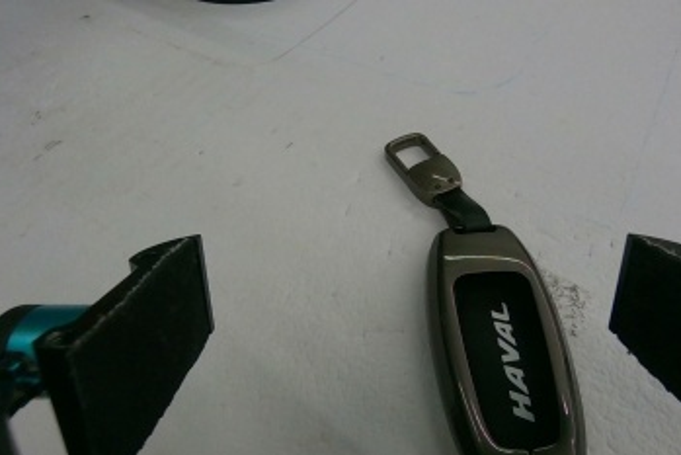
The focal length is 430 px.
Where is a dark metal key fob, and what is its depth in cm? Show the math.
Pixel: (498, 342)
Edges: (429, 316), (545, 289)
Span in pixels = √((545 − 429)² + (316 − 289)²) = 119 px
True span ≈ 3.8 cm
Distance = focal length × true span ÷ span in pixels = 430 × 3.8 ÷ 119 = 13.7 cm
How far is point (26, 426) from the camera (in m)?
0.136
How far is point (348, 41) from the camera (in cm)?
26.5
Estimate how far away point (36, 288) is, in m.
0.168
